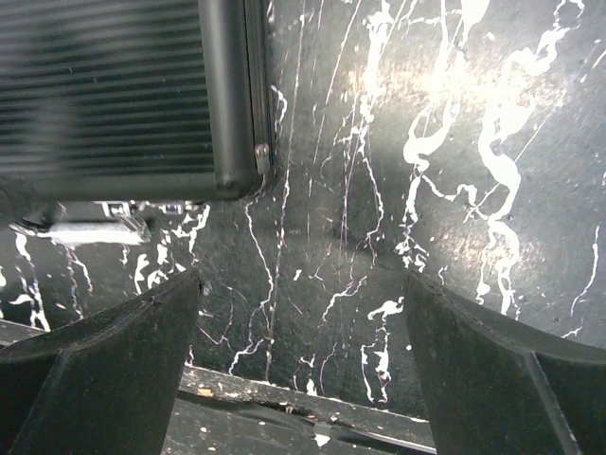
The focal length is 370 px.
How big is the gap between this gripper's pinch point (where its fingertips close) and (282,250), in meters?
0.10

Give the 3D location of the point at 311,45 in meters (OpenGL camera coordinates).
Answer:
(0.005, 0.105, -0.209)

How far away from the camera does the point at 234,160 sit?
0.17 meters

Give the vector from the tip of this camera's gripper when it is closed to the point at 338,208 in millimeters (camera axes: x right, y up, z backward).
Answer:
(23, 34, -80)

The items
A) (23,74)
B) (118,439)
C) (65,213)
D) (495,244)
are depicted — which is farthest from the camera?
(65,213)

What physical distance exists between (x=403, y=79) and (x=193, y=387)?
273 mm

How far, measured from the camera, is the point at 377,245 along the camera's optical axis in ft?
0.75

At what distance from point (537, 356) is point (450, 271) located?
164mm

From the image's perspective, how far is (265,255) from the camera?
24.7 cm

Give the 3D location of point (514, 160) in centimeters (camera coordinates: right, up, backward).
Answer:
(11.5, 3.9, -20.1)

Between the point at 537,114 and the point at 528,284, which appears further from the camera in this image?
the point at 528,284

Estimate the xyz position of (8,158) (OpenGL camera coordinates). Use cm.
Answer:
(-15.7, 3.8, -19.5)

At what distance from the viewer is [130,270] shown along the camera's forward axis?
27.4 centimetres

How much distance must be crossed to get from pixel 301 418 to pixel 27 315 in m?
0.24

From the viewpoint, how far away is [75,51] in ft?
0.56

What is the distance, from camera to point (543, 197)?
7.98 inches

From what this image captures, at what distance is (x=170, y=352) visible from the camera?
0.389 feet

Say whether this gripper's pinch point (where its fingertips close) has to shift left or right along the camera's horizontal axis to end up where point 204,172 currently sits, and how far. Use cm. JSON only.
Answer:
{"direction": "left", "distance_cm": 4.4}

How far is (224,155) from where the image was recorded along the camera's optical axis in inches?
6.63

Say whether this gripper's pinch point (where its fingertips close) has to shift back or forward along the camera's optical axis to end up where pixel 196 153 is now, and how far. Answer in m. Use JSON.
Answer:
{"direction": "forward", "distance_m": 0.022}

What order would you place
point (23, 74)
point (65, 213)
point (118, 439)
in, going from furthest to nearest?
point (65, 213) → point (23, 74) → point (118, 439)

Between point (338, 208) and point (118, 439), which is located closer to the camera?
point (118, 439)

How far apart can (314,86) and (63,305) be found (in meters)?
0.26

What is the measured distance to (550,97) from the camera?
19.0cm

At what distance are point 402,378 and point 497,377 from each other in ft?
0.61

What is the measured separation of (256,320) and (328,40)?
184mm

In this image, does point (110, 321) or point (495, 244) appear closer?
point (110, 321)
